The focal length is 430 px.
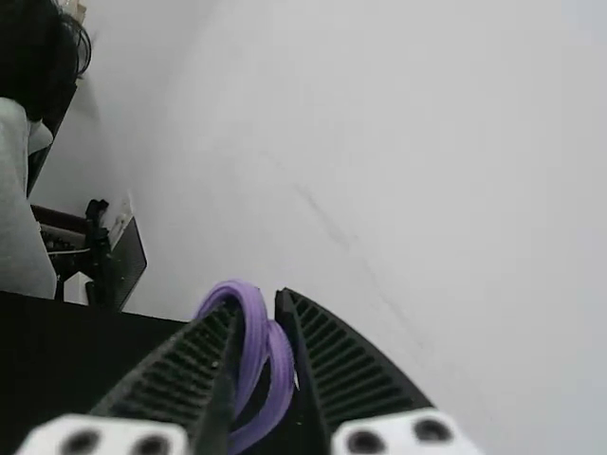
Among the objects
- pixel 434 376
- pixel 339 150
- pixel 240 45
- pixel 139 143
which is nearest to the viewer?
pixel 434 376

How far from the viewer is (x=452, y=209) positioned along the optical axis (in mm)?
490

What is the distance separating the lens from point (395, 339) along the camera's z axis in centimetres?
52.1

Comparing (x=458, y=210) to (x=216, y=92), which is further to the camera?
(x=216, y=92)

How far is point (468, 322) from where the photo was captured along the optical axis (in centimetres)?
45.7

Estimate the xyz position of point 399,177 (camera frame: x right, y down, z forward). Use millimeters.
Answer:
(130, -59, 547)

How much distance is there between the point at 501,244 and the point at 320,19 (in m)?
0.45

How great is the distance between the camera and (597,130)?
0.39 meters

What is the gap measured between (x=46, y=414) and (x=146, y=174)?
26.93 inches

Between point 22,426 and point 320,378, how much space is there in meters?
0.44

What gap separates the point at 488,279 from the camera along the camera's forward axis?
447 millimetres

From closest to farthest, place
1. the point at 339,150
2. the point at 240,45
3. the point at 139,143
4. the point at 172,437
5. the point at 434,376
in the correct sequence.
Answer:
the point at 172,437, the point at 434,376, the point at 339,150, the point at 240,45, the point at 139,143

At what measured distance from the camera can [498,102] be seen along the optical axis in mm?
465

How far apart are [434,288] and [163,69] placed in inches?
33.08

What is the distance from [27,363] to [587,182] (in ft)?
1.93

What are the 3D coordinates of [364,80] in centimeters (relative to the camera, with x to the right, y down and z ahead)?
(9.5, -20.3, 60.8)

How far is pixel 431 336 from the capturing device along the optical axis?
487 millimetres

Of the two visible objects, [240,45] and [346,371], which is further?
[240,45]

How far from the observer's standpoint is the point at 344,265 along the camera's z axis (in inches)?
23.16

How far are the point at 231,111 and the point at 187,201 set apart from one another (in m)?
0.21

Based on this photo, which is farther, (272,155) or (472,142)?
(272,155)

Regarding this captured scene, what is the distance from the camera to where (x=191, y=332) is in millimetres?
105

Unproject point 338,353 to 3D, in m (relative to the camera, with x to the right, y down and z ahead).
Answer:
(0.009, 0.030, 0.098)
